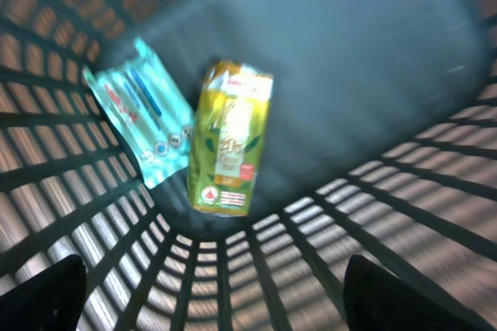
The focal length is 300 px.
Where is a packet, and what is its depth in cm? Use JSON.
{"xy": [232, 111], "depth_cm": 26.5}
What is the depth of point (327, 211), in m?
0.253
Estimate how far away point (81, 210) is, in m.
0.197
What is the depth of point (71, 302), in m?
0.086
